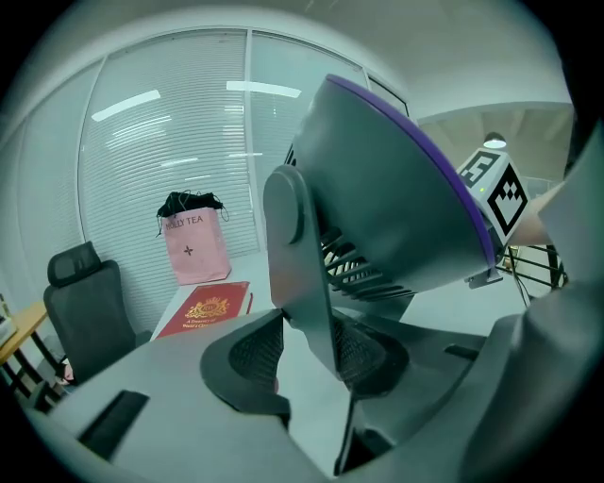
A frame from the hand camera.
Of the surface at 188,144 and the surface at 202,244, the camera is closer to the surface at 202,244.
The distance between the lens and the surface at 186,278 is 44.4 centimetres.
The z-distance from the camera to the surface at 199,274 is 45.5 centimetres.
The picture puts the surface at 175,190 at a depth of 53.7 centimetres.
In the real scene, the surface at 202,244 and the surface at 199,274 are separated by 11.6 centimetres, point to point.
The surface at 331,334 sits 6.9 centimetres from the camera.
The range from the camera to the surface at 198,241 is 43.9 centimetres.
